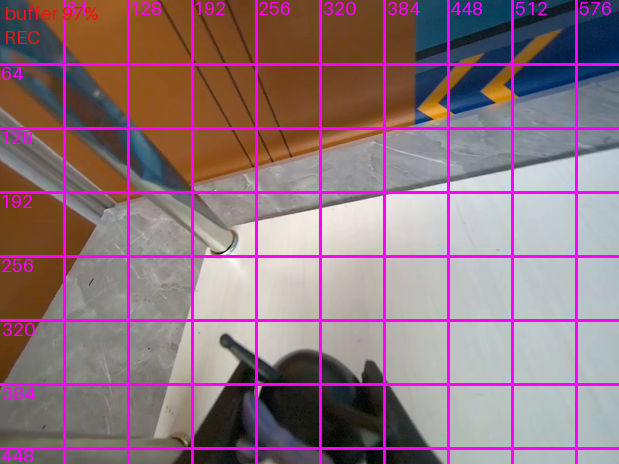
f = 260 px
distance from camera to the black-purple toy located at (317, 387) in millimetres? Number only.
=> 72
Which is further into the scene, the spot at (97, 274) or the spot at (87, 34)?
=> spot at (97, 274)
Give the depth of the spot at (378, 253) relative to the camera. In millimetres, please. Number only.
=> 204
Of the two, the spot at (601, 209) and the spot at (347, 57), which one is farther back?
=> spot at (347, 57)
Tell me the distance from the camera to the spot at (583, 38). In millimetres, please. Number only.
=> 315
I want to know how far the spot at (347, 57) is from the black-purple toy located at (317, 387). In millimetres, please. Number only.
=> 364
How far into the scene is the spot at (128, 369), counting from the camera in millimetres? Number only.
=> 293
